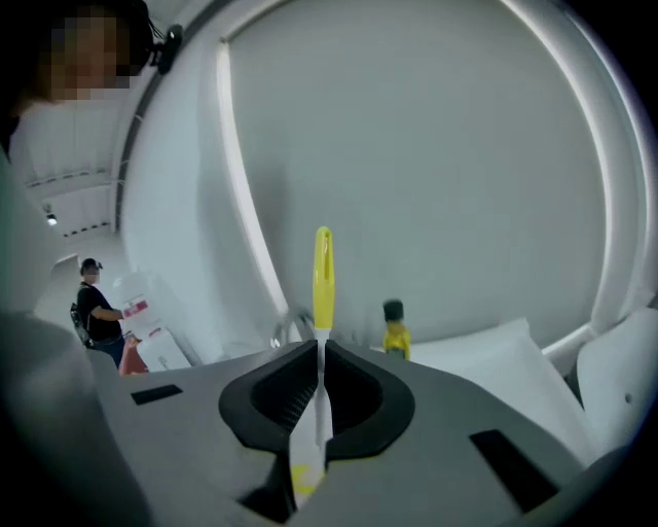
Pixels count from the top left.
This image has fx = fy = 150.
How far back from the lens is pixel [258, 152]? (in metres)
0.416 metres.

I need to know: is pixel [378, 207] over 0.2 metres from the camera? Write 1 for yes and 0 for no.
1

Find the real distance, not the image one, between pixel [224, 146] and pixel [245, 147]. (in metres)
0.084 metres.

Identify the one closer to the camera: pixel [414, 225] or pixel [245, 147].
Pixel [414, 225].

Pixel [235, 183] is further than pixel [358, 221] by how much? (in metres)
0.069 metres.

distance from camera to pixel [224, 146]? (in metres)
0.413 metres.

